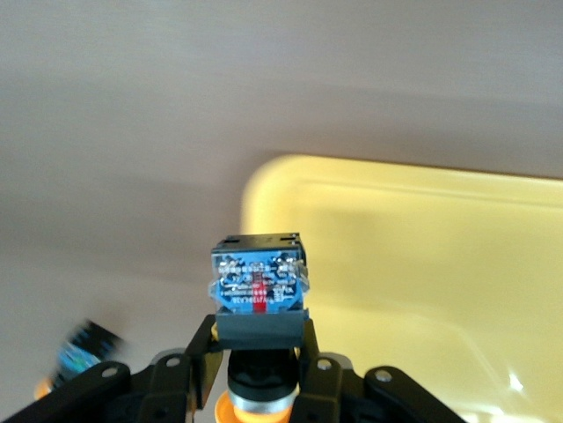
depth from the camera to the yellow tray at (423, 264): 0.25 m
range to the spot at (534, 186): 0.21 m
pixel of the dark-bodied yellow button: (262, 377)
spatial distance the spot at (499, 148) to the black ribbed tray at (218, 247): No black ribbed tray in view
